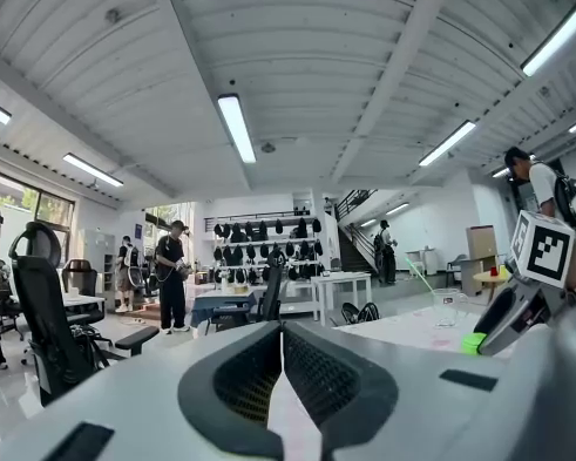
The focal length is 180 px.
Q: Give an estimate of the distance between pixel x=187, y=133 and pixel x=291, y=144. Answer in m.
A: 1.598 meters
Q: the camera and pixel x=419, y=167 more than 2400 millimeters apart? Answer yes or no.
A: yes
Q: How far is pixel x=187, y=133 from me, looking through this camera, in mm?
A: 2138 millimeters
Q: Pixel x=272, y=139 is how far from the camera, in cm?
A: 244.3 centimeters
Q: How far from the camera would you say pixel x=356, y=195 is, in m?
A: 5.001 meters
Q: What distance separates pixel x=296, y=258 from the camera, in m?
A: 3.183 meters
